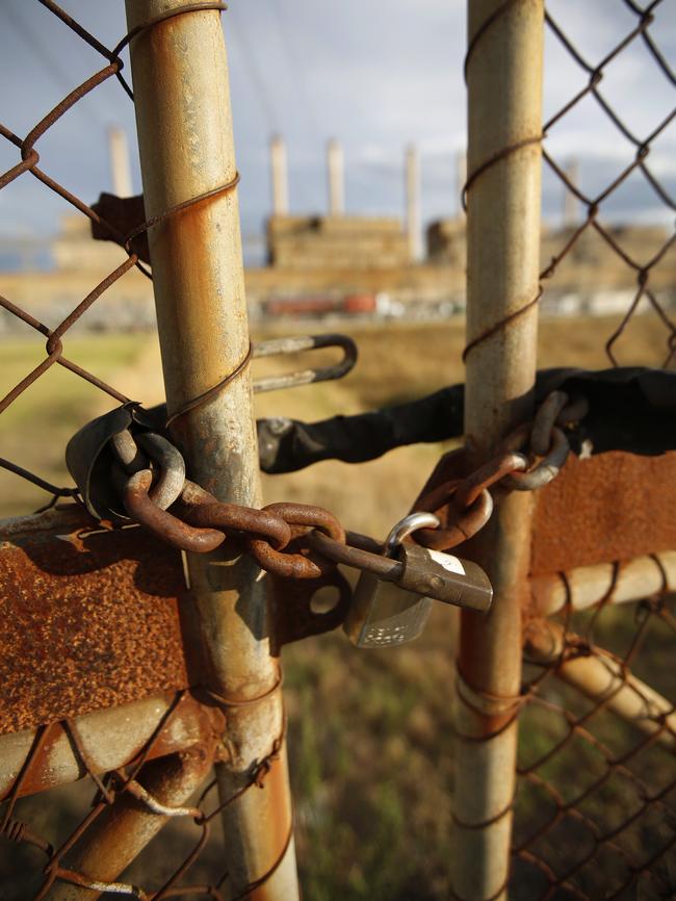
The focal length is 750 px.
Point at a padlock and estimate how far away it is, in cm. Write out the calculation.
Position in the image: (412, 589)
Endpoints: (345, 632), (466, 560)
Size in the image = √((466 - 345)² + (632 - 560)²) = 141 px
True size ≈ 8.6 cm
Depth = focal length · true size / size in the image = 750 · 8.6 / 141 = 45.7 cm
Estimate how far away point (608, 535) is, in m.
0.611
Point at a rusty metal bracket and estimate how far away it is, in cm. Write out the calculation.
Position in the image: (303, 607)
Endpoints: (275, 628), (348, 583)
Size in the image = √((348 - 275)² + (628 - 583)²) = 86 px
True size ≈ 5.9 cm
Depth = focal length · true size / size in the image = 750 · 5.9 / 86 = 51.5 cm
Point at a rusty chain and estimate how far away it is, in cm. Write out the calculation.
Position in the image: (293, 520)
Endpoints: (131, 516), (555, 474)
Size in the image = √((555 - 131)² + (516 - 474)²) = 426 px
True size ≈ 23.8 cm
Depth = focal length · true size / size in the image = 750 · 23.8 / 426 = 41.9 cm
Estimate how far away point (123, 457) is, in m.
0.403
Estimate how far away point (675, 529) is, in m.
0.630
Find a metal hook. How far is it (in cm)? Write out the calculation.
Position in the image: (304, 374)
Endpoints: (254, 380), (356, 351)
Size in the image = √((356 - 254)² + (380 - 351)²) = 106 px
True size ≈ 7.3 cm
Depth = focal length · true size / size in the image = 750 · 7.3 / 106 = 51.7 cm
